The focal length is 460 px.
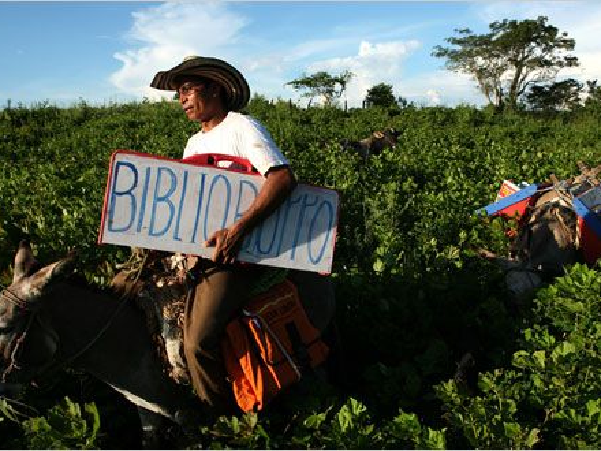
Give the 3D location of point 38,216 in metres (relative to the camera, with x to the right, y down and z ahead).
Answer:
(-2.74, -0.09, 4.91)

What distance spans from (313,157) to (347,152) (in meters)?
0.71

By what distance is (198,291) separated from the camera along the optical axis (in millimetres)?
2606

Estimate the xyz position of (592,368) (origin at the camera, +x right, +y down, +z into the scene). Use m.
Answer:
(1.71, 0.84, 2.68)

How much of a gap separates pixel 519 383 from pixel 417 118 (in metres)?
18.3

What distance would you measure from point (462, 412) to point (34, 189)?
251 inches

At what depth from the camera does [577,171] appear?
7.99 meters

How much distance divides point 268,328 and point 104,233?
3.34ft

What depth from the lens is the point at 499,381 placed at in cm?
300

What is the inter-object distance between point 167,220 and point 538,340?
2.43 metres

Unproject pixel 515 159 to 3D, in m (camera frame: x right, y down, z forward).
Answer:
(4.39, -1.35, 9.37)

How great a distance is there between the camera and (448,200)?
607 centimetres

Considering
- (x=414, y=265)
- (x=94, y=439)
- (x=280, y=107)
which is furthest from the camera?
(x=280, y=107)

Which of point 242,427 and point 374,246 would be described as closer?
point 242,427

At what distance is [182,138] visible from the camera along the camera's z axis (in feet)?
39.7

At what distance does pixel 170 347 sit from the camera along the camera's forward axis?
2711 millimetres

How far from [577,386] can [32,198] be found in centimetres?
603

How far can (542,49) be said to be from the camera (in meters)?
38.5

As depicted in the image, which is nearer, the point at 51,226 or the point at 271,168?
the point at 271,168

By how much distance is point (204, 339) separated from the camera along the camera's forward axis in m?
2.53

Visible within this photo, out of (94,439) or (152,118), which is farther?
(152,118)

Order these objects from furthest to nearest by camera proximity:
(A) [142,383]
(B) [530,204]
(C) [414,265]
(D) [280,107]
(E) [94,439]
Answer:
(D) [280,107] → (B) [530,204] → (C) [414,265] → (A) [142,383] → (E) [94,439]

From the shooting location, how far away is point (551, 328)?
3691 mm
